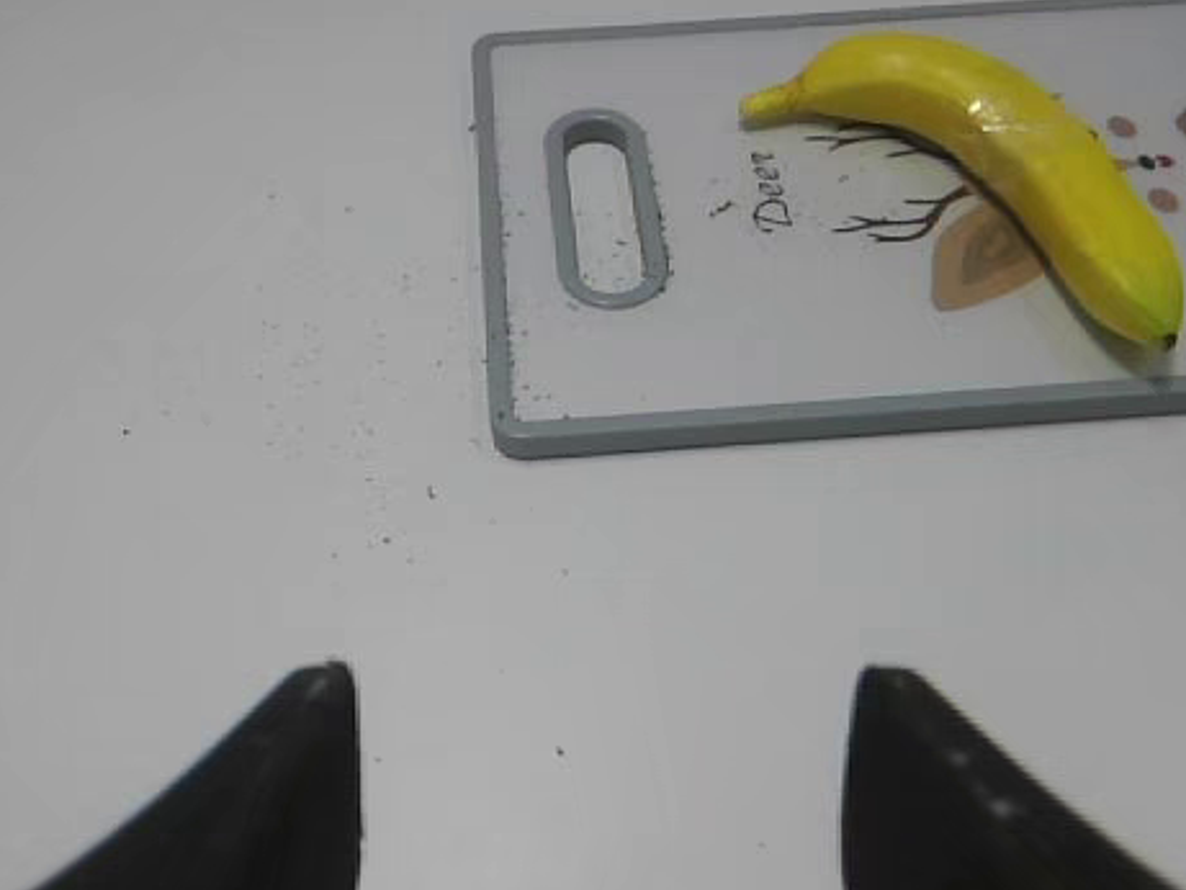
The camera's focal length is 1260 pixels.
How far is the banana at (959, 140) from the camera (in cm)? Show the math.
True size: about 15.6 cm
Endpoints: (816, 59), (1176, 263)
Apparent size = sqrt((1176 - 816)^2 + (263 - 59)^2) = 414 px
Depth = focal length * true size / apparent size = 1260 * 15.6 / 414 = 47.5 cm
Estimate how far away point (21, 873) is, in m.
0.335
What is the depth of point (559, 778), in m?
0.345
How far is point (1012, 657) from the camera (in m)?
0.363
